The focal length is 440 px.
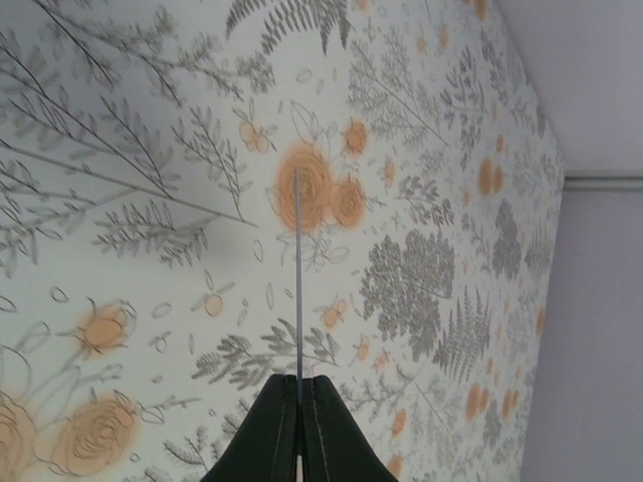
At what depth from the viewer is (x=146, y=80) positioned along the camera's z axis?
0.152m

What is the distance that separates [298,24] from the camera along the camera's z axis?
0.213 meters

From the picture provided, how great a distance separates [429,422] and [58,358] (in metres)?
0.333

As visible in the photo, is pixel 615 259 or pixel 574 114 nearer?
pixel 574 114

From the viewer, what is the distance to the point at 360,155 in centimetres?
26.6

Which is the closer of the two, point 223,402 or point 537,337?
point 223,402

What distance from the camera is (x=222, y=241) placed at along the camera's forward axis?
18.6cm

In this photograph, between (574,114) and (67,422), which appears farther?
(574,114)

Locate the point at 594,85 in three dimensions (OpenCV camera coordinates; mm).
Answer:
(325, -186, 539)

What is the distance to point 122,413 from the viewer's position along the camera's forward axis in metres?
0.156

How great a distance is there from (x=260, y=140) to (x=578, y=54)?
449 millimetres

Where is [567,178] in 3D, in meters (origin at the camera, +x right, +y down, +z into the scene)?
(0.441, -0.113, 0.810)

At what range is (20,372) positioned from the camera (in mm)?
128

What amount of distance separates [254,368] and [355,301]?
0.088m

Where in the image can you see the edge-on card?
(299, 301)

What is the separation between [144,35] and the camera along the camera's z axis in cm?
15.0

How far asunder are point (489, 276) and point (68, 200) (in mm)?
440

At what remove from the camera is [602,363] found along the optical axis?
0.729m
